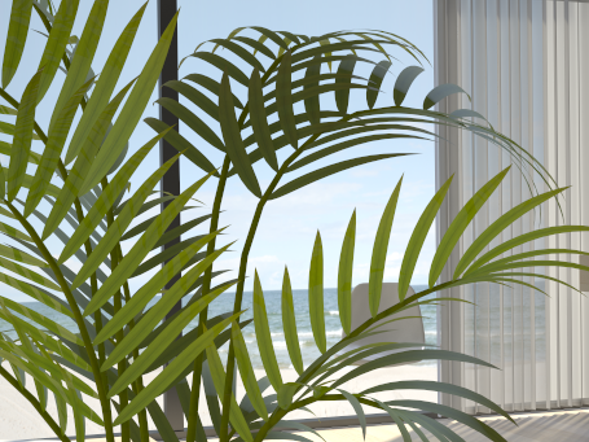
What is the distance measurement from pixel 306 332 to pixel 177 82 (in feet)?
46.9

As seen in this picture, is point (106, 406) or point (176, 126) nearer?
point (106, 406)

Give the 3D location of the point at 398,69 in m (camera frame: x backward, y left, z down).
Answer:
(-15.79, -1.42, -2.08)

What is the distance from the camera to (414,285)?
51.7 feet

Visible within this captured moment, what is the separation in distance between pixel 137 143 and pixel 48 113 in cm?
121

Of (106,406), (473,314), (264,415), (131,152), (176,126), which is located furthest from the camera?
(131,152)

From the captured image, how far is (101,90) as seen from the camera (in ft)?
3.59

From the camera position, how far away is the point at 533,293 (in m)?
5.47

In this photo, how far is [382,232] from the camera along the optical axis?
3.87ft

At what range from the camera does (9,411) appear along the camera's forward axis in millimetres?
14758

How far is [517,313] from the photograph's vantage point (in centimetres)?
547

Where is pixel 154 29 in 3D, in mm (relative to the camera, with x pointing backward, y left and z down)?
(-15375, 1860, -2546)

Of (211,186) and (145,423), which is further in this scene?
(211,186)

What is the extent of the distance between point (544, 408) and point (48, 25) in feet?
15.5

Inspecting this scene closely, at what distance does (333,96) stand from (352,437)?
11.1 meters

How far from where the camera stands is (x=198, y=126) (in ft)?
4.44

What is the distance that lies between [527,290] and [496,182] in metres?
4.47

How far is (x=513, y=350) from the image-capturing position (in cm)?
544

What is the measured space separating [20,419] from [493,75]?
10879mm

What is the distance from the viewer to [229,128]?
1.31 meters

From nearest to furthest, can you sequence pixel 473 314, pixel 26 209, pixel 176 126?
pixel 26 209 < pixel 176 126 < pixel 473 314

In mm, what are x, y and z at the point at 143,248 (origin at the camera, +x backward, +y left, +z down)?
(-1057, 139, 25)

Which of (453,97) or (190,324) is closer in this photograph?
(453,97)
